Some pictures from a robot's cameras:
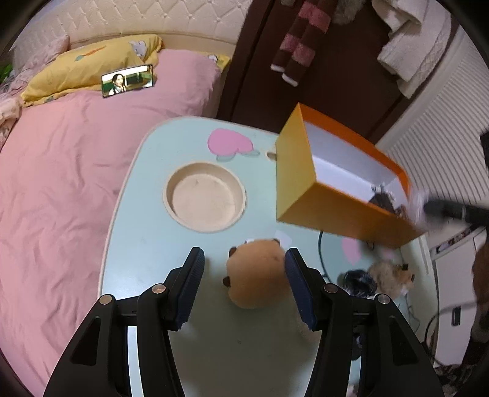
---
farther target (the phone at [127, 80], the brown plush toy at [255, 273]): phone
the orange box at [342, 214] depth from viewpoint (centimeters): 16.7
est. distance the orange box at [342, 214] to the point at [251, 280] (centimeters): 11.3
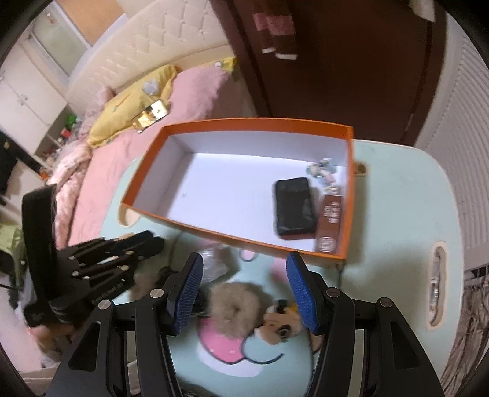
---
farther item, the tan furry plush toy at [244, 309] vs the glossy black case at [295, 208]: glossy black case
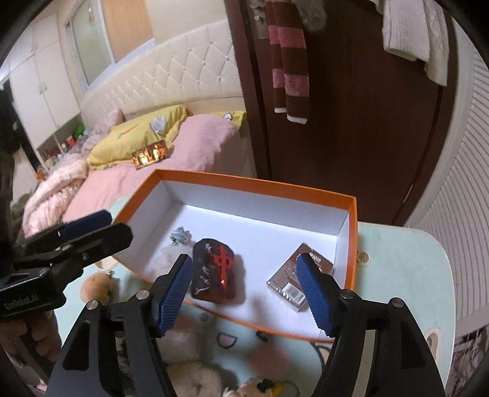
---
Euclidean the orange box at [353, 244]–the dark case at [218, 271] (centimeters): 11.5
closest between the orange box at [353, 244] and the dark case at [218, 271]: orange box
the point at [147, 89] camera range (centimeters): 76.6
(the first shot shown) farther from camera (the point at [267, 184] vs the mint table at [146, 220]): point at [267, 184]
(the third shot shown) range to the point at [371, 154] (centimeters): 56.3
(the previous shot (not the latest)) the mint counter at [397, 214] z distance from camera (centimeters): 17.2
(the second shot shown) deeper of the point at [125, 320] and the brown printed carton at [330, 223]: brown printed carton at [330, 223]
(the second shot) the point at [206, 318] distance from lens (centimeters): 18.8
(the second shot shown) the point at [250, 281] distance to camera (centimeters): 19.6
